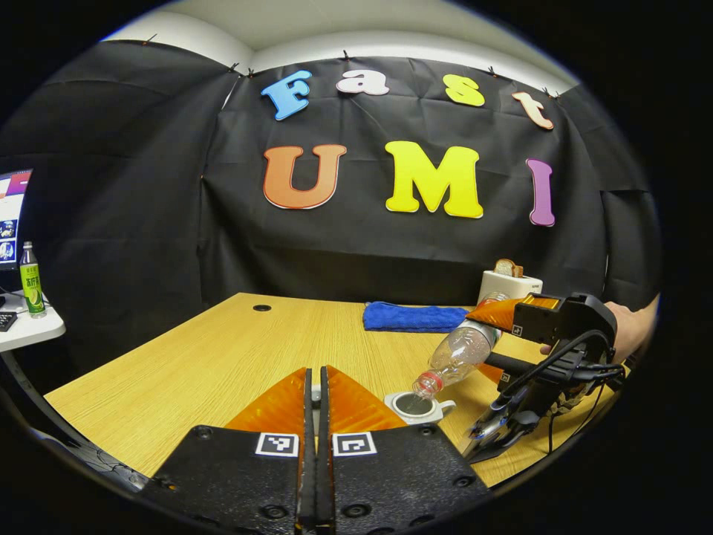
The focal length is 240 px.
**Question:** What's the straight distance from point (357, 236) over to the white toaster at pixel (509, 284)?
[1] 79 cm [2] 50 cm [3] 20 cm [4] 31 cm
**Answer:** [2]

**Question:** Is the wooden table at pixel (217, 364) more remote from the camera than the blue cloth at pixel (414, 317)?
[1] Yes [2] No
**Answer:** [2]

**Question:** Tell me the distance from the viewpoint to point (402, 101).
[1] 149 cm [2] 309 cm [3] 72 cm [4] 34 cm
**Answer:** [3]

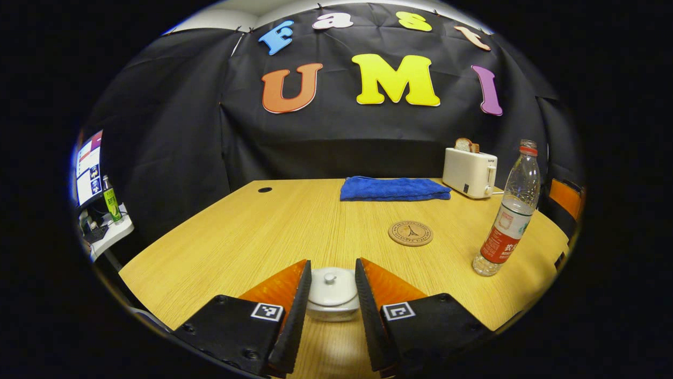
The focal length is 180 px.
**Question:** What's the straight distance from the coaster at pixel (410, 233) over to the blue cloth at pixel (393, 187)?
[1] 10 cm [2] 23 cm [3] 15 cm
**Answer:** [2]

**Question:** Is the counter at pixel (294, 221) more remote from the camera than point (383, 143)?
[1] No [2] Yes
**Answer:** [1]

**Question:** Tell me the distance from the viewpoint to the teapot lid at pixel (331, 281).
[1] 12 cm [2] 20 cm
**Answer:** [1]

